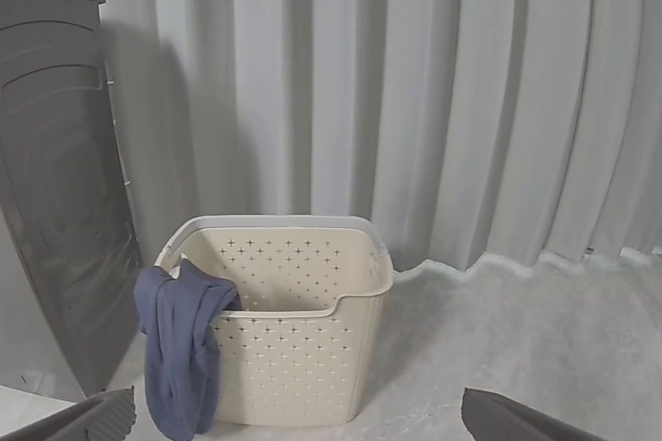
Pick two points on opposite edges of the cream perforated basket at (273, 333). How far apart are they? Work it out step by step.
Real size ≈ 41.8 cm
Edges: (273, 425), (275, 216)
Size in the image = √((275 − 273)² + (425 − 216)²) = 209 px
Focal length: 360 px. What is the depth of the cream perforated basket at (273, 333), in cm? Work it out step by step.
Distance = focal length × real size ÷ size in the image = 360 × 41.8 ÷ 209 = 72.0 cm
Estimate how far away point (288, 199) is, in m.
1.01
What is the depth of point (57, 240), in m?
0.58
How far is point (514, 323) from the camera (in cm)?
87.8
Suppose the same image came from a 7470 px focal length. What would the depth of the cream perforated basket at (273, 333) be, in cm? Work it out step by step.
Distance = focal length × real size ÷ size in the image = 7470 × 41.8 ÷ 209 = 1494.0 cm
